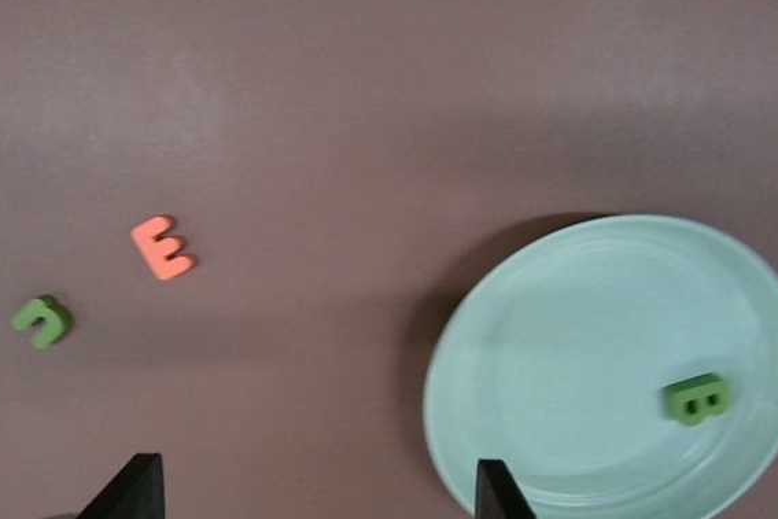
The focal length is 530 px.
What offset, measured in the gripper's frame, separates the fingertips from the small orange foam letter at pixel (159, 249) in millimetres? Answer in JSON. Positive means right and up and forward. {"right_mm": -93, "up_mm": 70, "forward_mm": 122}
Is the small green foam letter at pixel (43, 308) sitting left or right of the fingertips? Answer in JSON. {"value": "left"}
Tell me whether the small green foam letter at pixel (43, 308) is above or below the gripper axis in the wrist view, and how far. Give it in millimetres. Answer in JSON. Use signs: + is up. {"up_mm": 37}
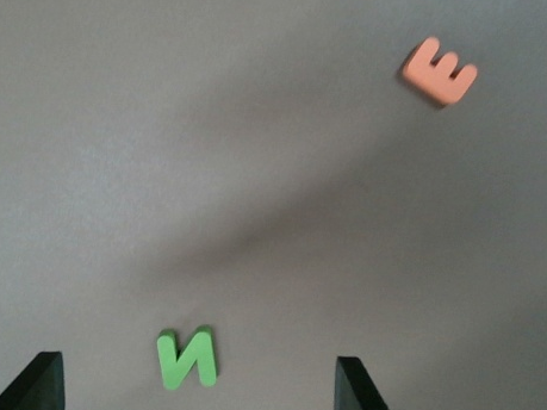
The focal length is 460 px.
What offset, measured in the gripper's frame, separates the fingertips from the small orange foam letter at pixel (437, 79) in millimetres? Answer in JSON. Use signs: + is right and up and forward. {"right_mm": 114, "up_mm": 118, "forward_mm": 74}
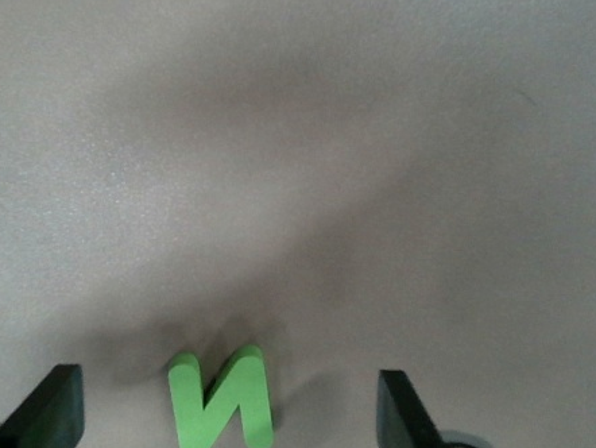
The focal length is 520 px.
What offset, measured in the gripper's frame, separates the fingertips from the small green foam letter in millimetres? Answer in JSON. Use signs: + is right and up and forward. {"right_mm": 4, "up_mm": 6, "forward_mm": -3}
